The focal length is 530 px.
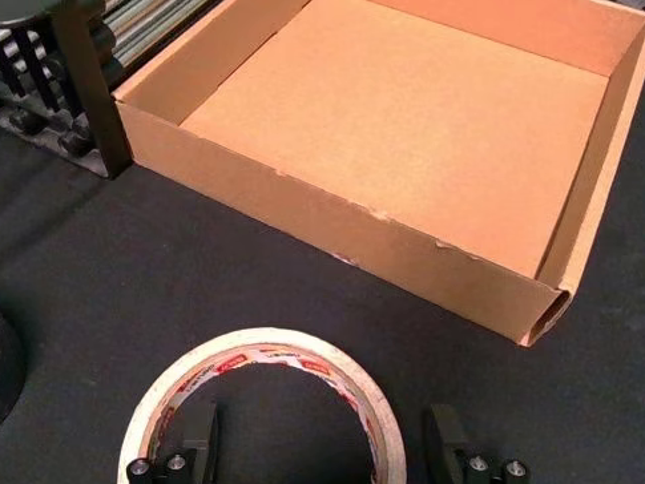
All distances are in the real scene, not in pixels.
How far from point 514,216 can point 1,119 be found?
0.846ft

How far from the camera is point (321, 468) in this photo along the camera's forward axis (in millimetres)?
172

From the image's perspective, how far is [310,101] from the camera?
0.286 meters

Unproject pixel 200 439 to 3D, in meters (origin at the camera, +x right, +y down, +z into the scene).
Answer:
(-0.038, 0.061, 0.158)

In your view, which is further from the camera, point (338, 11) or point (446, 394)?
point (338, 11)

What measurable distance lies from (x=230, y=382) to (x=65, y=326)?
2.75 inches

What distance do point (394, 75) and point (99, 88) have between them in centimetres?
16.3

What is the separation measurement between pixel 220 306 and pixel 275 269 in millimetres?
28

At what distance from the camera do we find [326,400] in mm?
187

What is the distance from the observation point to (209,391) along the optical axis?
0.187m

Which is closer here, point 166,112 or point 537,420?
point 537,420

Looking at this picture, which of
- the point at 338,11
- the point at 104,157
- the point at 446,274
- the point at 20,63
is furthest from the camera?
the point at 338,11

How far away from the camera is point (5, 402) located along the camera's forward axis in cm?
17.3

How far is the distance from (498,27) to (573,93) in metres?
0.062

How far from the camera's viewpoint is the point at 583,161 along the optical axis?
0.264 meters

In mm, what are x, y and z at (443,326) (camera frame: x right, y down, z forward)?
(47, 33, 207)

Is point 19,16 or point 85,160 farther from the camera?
point 85,160

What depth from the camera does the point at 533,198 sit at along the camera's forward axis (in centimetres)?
24.9

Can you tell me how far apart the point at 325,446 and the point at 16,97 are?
21.7cm

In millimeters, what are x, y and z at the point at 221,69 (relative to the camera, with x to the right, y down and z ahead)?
(-55, -93, 286)

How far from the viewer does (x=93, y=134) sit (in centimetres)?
22.5

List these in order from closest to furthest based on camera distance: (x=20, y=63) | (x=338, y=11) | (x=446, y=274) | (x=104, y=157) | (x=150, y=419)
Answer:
(x=150, y=419) → (x=446, y=274) → (x=104, y=157) → (x=20, y=63) → (x=338, y=11)

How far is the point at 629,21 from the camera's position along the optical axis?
28.7cm
